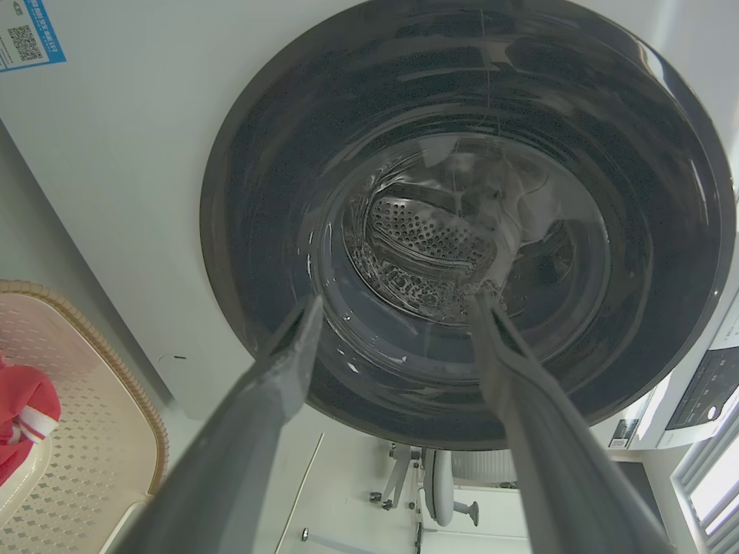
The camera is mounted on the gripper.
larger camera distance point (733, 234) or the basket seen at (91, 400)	the basket seen at (91, 400)
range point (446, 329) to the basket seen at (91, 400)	39.0 centimeters
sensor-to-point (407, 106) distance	26.8 centimeters
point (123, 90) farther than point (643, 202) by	4.7 centimeters
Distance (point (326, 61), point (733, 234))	32.3 centimeters
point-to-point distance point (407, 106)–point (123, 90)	23.9 centimeters
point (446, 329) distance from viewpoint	45.3 centimeters
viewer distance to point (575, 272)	34.9 centimeters
